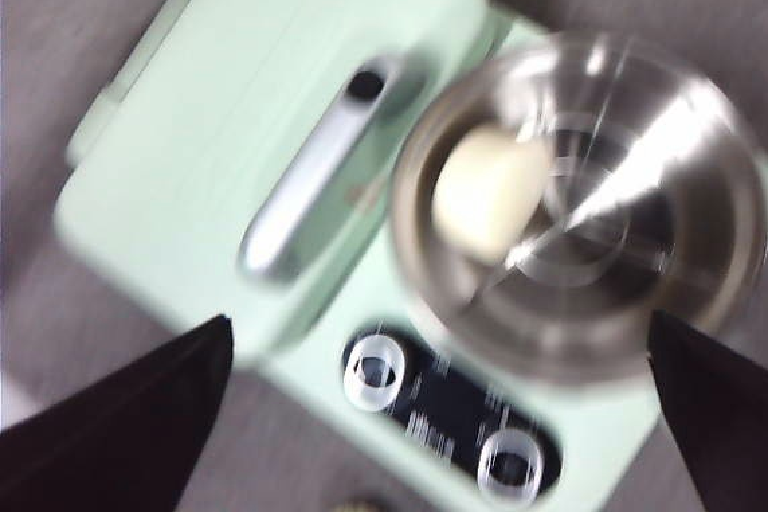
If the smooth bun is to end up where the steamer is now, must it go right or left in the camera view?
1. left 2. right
2. right
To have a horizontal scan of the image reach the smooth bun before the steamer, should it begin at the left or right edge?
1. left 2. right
1. left
